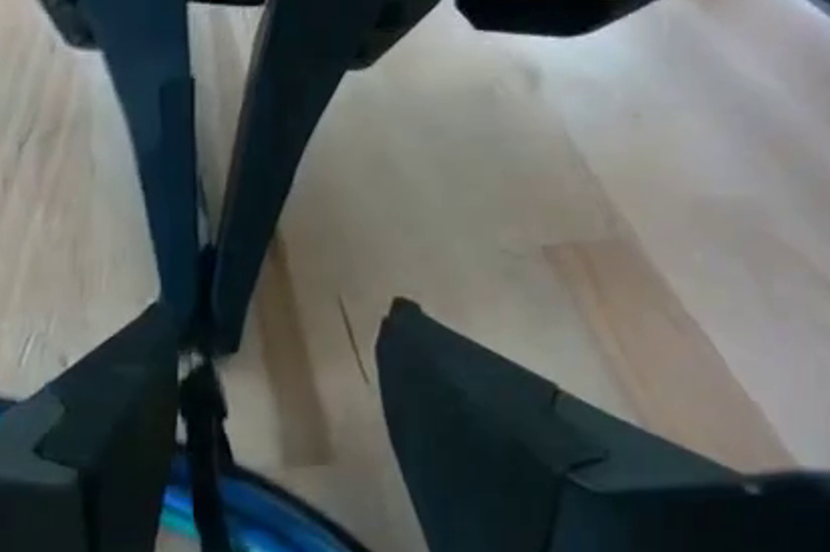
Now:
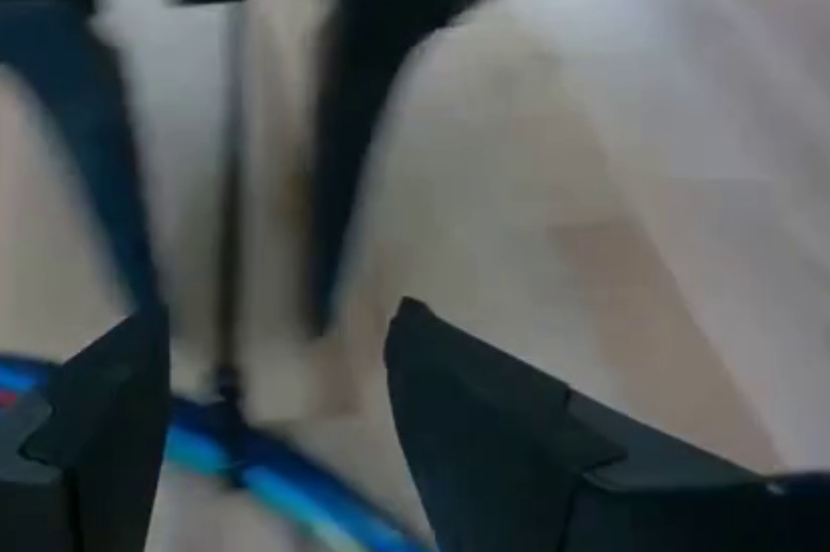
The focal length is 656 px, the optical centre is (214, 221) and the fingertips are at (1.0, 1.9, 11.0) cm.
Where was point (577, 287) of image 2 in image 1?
[574, 306]
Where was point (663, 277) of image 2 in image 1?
[665, 296]
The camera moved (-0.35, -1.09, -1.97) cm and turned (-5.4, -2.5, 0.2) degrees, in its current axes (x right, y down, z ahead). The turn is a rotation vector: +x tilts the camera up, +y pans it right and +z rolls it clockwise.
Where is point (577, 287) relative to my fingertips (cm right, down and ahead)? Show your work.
Match in image 1: (574, 306)
Lens distortion: small
Corrected for the turn = (574, 306) rotated by (5.4, 2.5, -0.2) degrees = (609, 244)
Disparity in y = 244 - 287 = -43 px
Pixels from centre = 244 - 221 = 23 px
Depth = (focal length × move down - pixels from centre × move ahead) / disparity = (656 × (-1.09) - 23 × (-1.97)) / (-43) = (-715.04 - (-45.31)) / (-43) = -669.73 / (-43) = 15.6 cm
Right of the camera = (x - centre x) × depth / focal length = (577 - 214) × 15.6 / 656 = 8.6 cm
Down from the camera = (y - centre y) × depth / focal length = (287 - 221) × 15.6 / 656 = 1.6 cm
From the fingertips = (right, down, depth) - fingertips = (8.6, 1.6, 15.6) - (1.0, 1.9, 11.0) = (7.6, -0.3, 4.6) cm
Between the fingers? no
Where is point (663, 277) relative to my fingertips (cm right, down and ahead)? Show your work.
Match in image 1: (665, 296)
Lens distortion: small
Corrected for the turn = (665, 296) rotated by (5.4, 2.5, -0.2) degrees = (706, 234)
Disparity in x = 706 - 663 = 43 px
Pixels from centre = 706 - 214 = 492 px
Depth = (focal length × move right - pixels from centre × move ahead) / disparity = (656 × (-0.35) - 492 × (-1.97)) / 43 = (-229.6 - (-969.24)) / 43 = 739.64 / 43 = 17.2 cm
Right of the camera ≈ 12.0 cm
Down from the camera ≈ 1.5 cm
From the fingertips = (right, down, depth) - fingertips = (12.0, 1.5, 17.2) - (1.0, 1.9, 11.0) = (11.0, -0.4, 6.2) cm
Between the fingers? no
